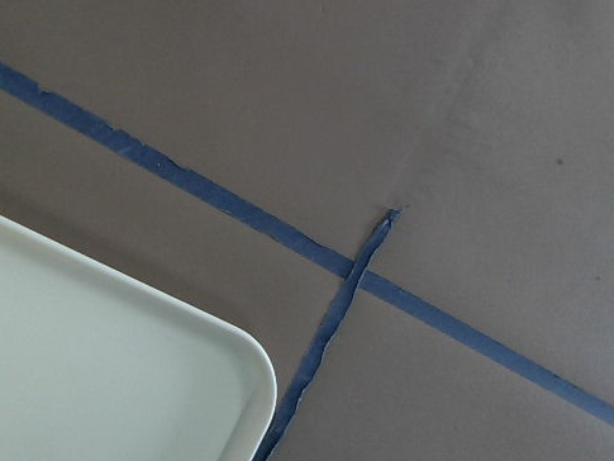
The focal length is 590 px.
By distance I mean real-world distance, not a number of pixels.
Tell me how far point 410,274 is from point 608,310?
13.1cm

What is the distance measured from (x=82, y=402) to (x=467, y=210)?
0.21m

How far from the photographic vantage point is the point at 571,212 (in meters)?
0.33

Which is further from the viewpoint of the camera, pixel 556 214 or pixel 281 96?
pixel 556 214

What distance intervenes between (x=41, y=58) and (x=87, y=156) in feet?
0.15

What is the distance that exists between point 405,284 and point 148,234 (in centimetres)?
13.1

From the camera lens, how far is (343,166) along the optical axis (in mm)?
292

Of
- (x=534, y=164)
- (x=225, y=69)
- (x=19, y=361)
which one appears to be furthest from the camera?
(x=534, y=164)

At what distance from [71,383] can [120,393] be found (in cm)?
2.1

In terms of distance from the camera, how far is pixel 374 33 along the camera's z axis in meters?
0.29

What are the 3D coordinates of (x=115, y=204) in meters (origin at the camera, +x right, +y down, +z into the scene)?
(-0.085, -0.012, 0.261)

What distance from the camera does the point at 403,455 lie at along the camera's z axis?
309mm

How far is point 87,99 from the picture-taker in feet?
0.84

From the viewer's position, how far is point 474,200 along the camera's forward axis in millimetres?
314

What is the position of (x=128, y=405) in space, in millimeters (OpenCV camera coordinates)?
(-79, 78, 264)

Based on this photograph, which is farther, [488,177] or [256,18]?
[488,177]

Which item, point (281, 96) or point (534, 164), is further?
point (534, 164)

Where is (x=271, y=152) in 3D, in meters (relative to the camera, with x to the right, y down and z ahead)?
(-0.017, -0.037, 0.280)

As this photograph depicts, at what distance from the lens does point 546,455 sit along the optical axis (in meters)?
0.34

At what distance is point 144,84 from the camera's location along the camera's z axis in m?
0.26

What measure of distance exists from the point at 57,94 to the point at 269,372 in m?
0.15

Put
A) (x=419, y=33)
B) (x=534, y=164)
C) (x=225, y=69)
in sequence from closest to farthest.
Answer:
(x=225, y=69), (x=419, y=33), (x=534, y=164)

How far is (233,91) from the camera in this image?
10.78 inches
